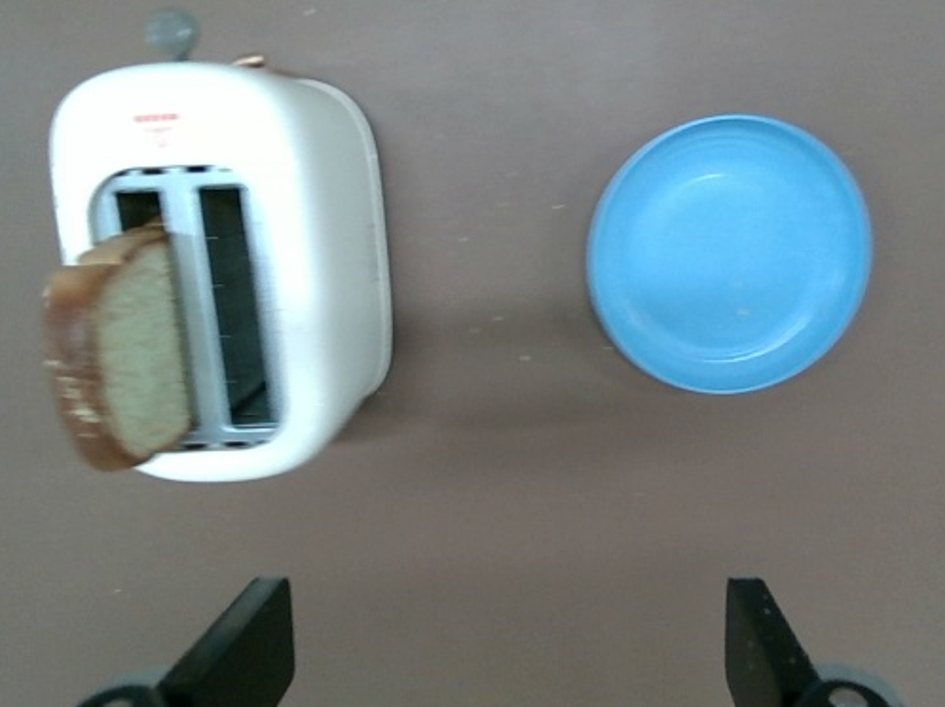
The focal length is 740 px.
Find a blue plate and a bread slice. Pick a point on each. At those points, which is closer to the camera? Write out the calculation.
Blue plate: at (731, 239), depth ≈ 53.4 cm
Bread slice: at (116, 353), depth ≈ 32.9 cm
Depths: 32.9 < 53.4
Closer: bread slice
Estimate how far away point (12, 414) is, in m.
0.555
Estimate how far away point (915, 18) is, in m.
0.511
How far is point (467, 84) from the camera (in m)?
0.513
